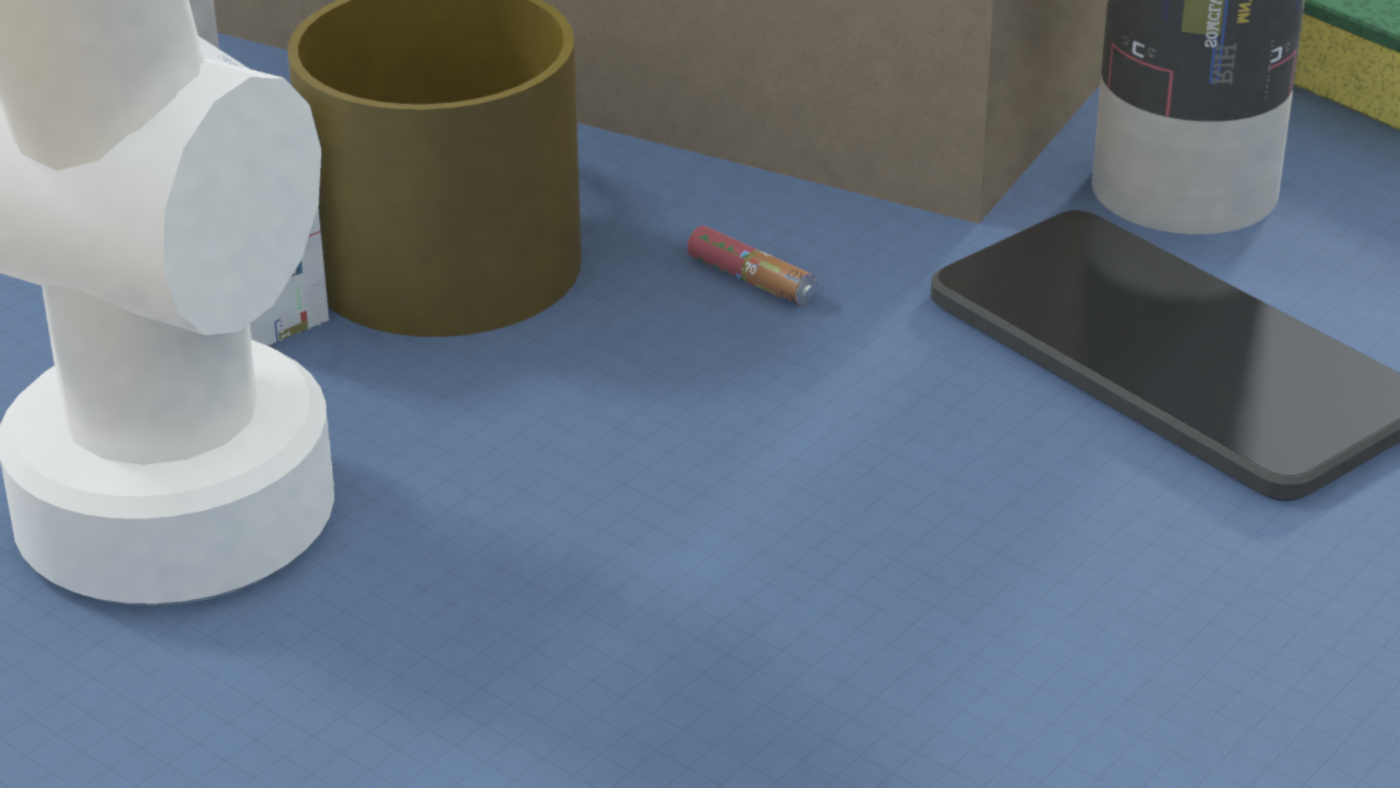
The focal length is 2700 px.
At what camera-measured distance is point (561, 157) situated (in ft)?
2.612

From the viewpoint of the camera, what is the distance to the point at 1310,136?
0.903 m

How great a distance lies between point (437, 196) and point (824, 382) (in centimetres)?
12.4

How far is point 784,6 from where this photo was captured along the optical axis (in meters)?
0.850

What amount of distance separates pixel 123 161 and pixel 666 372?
0.204 m

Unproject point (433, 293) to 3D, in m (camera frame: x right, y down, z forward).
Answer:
(-0.078, -0.030, 0.794)

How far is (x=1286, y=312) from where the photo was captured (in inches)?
31.96

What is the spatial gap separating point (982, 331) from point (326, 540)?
0.685ft

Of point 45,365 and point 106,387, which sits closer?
point 106,387

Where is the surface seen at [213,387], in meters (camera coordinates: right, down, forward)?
(-0.123, -0.002, 0.684)

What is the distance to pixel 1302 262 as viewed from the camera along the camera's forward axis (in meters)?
0.836

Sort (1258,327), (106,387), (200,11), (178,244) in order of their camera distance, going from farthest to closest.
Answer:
(200,11) > (1258,327) > (106,387) > (178,244)

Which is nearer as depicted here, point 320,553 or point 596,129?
point 320,553

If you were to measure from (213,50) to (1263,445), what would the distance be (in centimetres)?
32.5

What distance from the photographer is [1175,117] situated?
82.9cm

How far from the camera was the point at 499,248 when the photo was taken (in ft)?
2.595

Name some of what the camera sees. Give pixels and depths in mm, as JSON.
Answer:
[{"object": "phone", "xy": [1179, 352], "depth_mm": 778}, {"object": "mug", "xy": [443, 174], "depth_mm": 772}]

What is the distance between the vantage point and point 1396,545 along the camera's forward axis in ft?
2.347
